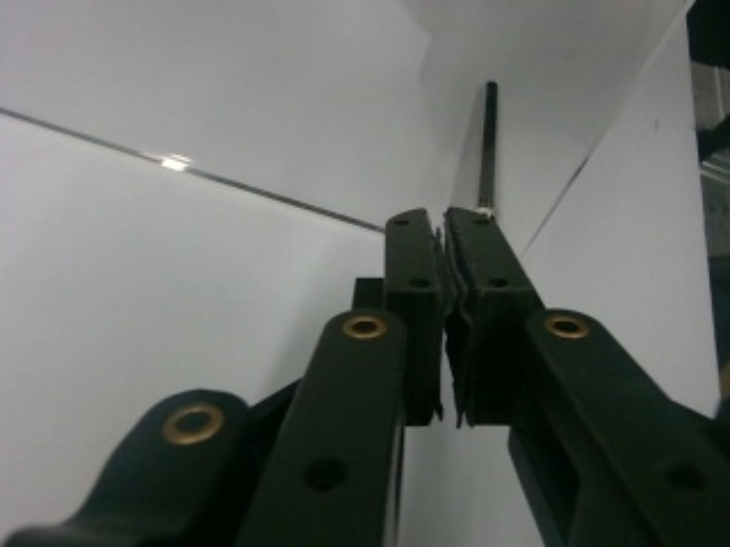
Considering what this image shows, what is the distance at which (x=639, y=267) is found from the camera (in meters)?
0.151

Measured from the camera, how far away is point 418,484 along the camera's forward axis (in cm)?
11.2

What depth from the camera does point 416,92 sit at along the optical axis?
17.4 centimetres

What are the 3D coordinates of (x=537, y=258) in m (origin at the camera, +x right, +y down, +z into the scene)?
(0.053, -0.005, 0.147)

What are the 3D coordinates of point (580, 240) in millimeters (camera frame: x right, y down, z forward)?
(69, -11, 153)

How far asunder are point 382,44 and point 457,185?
0.067 metres

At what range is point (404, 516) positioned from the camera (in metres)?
0.109

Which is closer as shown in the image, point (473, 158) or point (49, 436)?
point (49, 436)

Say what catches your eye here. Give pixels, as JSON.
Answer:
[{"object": "dark rod", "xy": [487, 149]}]

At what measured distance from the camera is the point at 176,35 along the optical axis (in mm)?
171

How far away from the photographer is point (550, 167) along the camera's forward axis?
16.7 cm

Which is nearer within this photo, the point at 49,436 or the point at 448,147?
the point at 49,436

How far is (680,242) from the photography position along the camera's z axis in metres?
0.159

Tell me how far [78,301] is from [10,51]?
0.293ft

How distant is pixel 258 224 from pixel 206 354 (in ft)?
0.128

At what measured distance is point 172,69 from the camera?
163mm

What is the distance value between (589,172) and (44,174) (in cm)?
16.7
